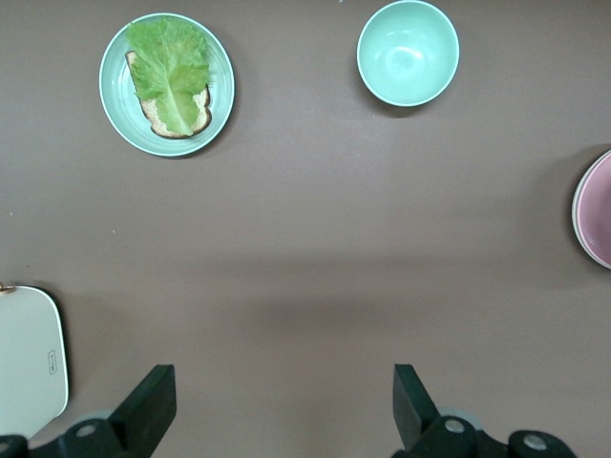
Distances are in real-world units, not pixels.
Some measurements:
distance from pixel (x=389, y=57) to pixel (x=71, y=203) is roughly 539 mm
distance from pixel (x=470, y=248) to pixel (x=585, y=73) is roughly 296 mm
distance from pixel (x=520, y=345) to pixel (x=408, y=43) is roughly 499 mm
